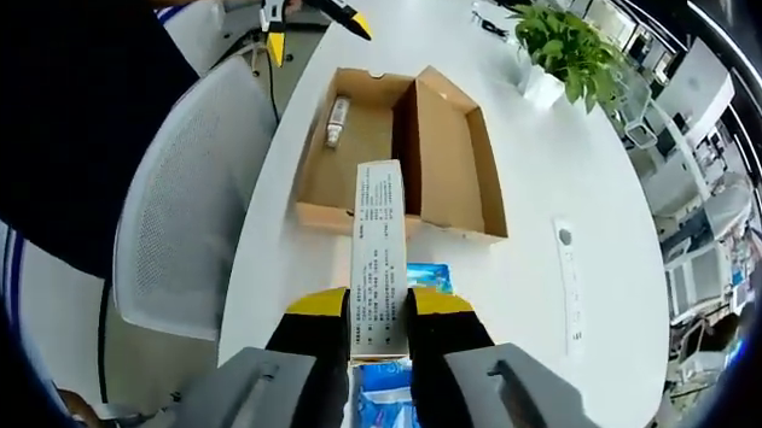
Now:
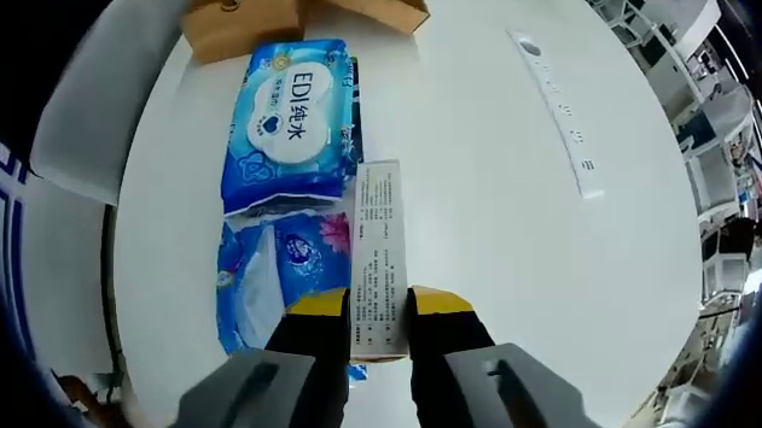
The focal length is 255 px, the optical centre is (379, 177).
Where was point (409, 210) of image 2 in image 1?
hidden
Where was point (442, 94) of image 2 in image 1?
[499, 300]
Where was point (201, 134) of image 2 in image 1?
hidden
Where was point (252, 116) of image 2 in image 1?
hidden
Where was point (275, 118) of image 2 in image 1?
hidden
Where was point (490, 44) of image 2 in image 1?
[538, 240]
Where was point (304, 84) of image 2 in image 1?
hidden
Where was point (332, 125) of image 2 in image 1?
hidden
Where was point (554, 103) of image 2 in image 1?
[569, 290]
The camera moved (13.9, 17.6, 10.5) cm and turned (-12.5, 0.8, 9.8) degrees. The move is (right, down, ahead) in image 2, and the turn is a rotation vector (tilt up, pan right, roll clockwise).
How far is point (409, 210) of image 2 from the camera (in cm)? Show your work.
Same point in image 1: hidden, so can't triangulate
Estimated depth ≈ 21.6 cm
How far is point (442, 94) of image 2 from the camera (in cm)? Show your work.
Same point in image 1: (499, 300)
Lens distortion: too large to triangulate
Estimated depth ≈ 26.7 cm
